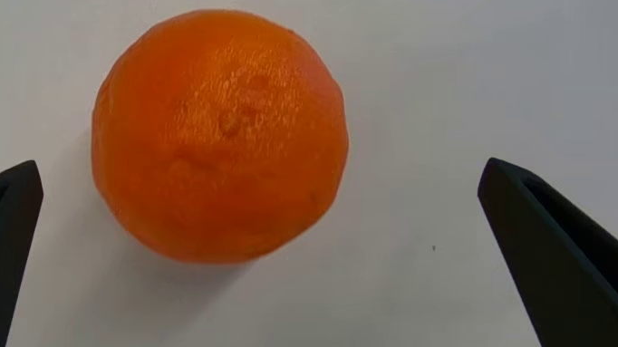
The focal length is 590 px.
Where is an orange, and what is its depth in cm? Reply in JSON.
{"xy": [217, 120], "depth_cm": 13.9}
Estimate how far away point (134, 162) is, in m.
0.145
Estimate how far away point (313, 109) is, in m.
0.147
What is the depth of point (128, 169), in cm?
14.7
